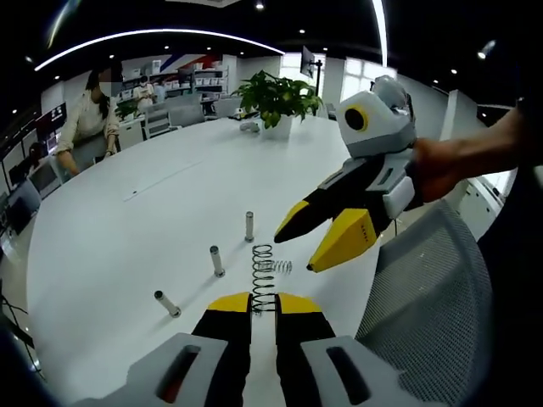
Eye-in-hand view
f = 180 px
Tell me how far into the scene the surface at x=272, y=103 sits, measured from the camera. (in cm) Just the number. 66.6
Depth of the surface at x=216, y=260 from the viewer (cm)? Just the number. 22.4
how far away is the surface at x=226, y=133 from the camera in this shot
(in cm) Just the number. 86.6
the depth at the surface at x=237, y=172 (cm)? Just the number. 50.7
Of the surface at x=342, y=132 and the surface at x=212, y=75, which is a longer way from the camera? surface at x=212, y=75
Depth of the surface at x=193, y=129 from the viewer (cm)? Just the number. 97.2
